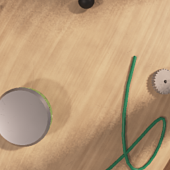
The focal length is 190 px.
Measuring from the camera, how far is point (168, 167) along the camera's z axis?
3.094ft

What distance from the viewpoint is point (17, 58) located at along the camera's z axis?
276mm

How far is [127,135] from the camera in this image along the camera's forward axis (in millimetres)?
288

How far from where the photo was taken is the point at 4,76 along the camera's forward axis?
0.897ft

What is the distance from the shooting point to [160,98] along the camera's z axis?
0.963 feet

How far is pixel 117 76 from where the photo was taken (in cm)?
28.8

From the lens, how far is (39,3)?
28.1 cm
